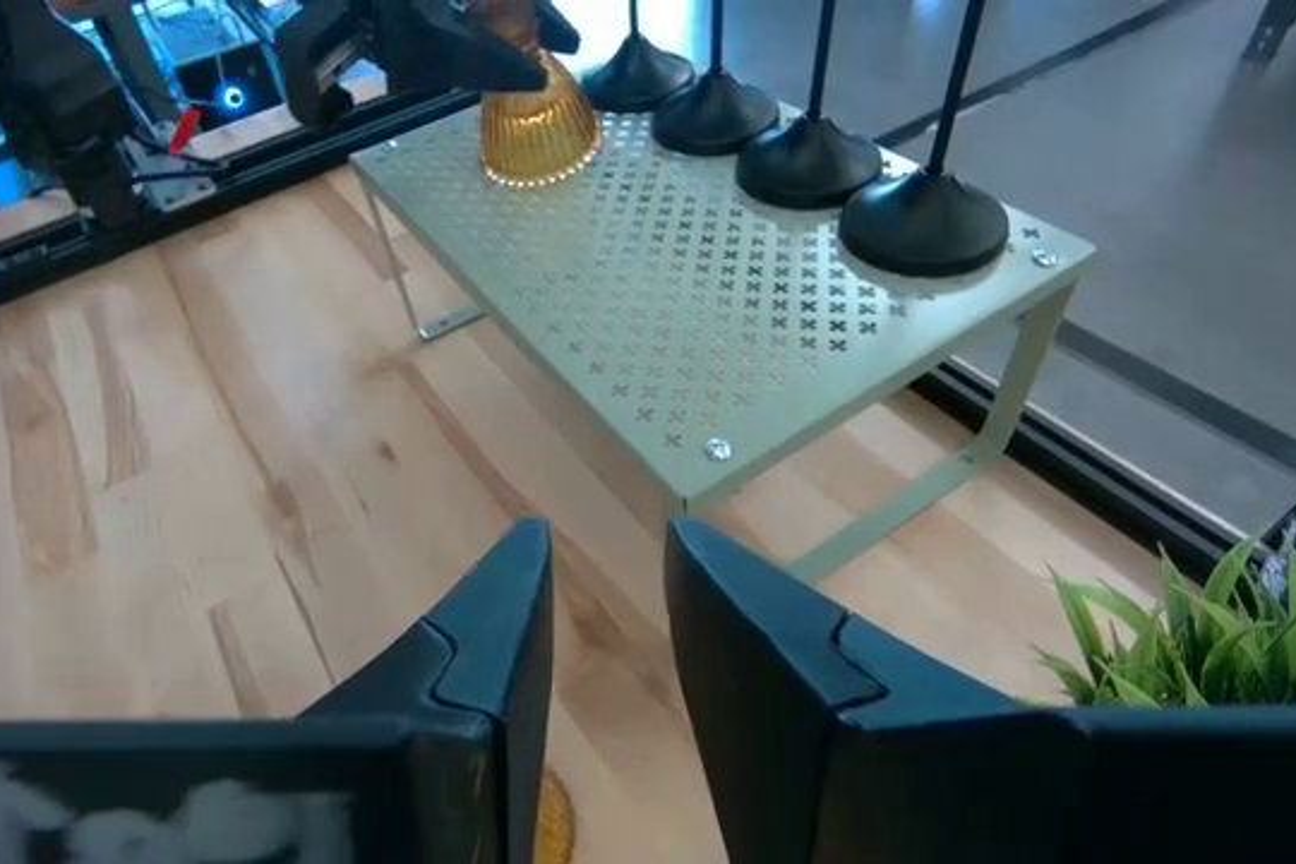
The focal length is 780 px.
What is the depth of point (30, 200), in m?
0.755
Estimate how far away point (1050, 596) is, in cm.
36.2
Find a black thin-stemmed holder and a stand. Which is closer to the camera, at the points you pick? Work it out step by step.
Black thin-stemmed holder: at (925, 226), depth ≈ 31.6 cm
Stand: at (711, 118), depth ≈ 40.2 cm
Comparison: 31.6 < 40.2
Closer to the camera: black thin-stemmed holder
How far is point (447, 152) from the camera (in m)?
0.444
